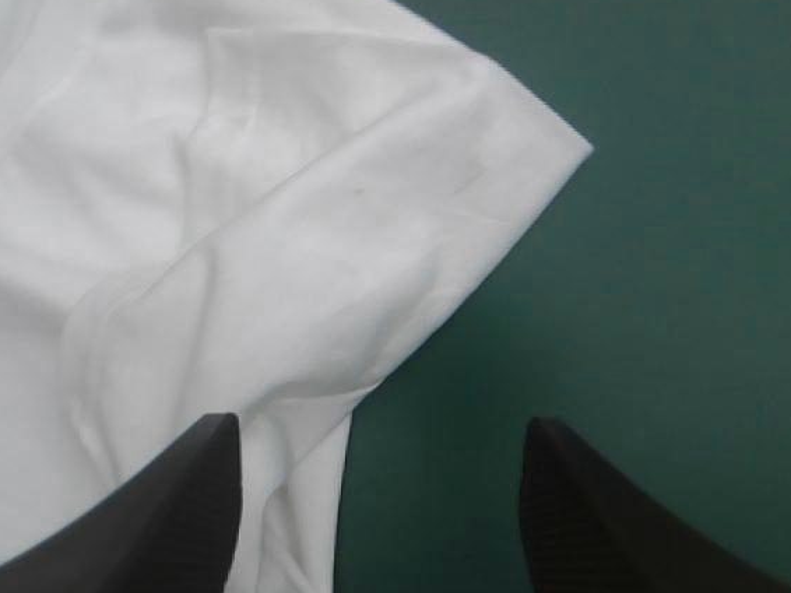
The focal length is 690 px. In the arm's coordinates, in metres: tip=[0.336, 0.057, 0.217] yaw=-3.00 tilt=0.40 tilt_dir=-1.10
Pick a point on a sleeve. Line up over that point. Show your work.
Sleeve: pixel (371, 162)
Spot straight below the gripper: (426, 374)
Error right in the image ≈ -0.022 m
Error up in the image ≈ 0.079 m
Image right, in the arm's axes = (cos(yaw), sin(yaw)) = (cos(-3.00), sin(-3.00)) = (-0.990, -0.141)
Image up, in the arm's axes = (-sin(yaw), cos(yaw)) = (0.141, -0.990)
Move = error right · image right + error up · image up = -0.022 · (-0.990, -0.141) + 0.079 · (0.141, -0.990) = (0.033, -0.075) m
Target = tip + move = (0.336, 0.057) + (0.033, -0.075) = (0.369, -0.018) m
Length of the move = √(0.033² + (-0.075)²) = 0.082 m
Lined up before the move (within 0.02 m)? 0.082 ≥ 0.02, so no
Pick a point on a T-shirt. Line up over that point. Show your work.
T-shirt: pixel (215, 196)
Spot straight below the gripper: (426, 374)
Error right in the image ≈ -0.079 m
Error up in the image ≈ 0.066 m
Image right, in the arm's axes = (cos(yaw), sin(yaw)) = (cos(-3.00), sin(-3.00)) = (-0.990, -0.141)
Image up, in the arm's axes = (-sin(yaw), cos(yaw)) = (0.141, -0.990)
Move = error right · image right + error up · image up = -0.079 · (-0.990, -0.141) + 0.066 · (0.141, -0.990) = (0.088, -0.054) m
Target = tip + move = (0.336, 0.057) + (0.088, -0.054) = (0.424, 0.003) m
Length of the move = √(0.088² + (-0.054)²) = 0.103 m
Lined up before the move (within 0.02 m)? 0.103 ≥ 0.02, so no
